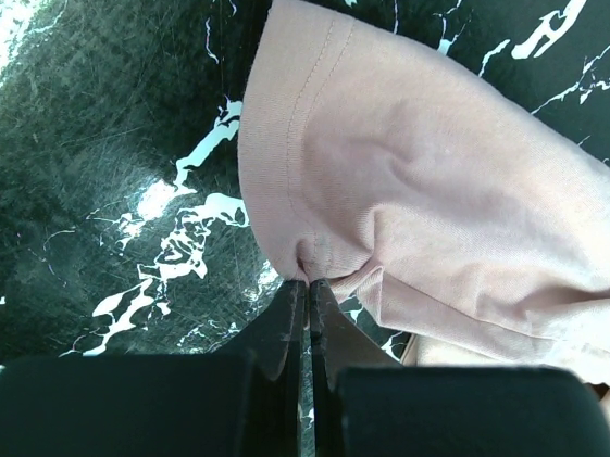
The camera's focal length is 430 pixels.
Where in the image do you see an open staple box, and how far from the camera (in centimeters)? No open staple box visible
Distance between the cloth @ x=455, y=206 and the point at x=291, y=236 please
I need it in centimeters. A rough figure will do. 7
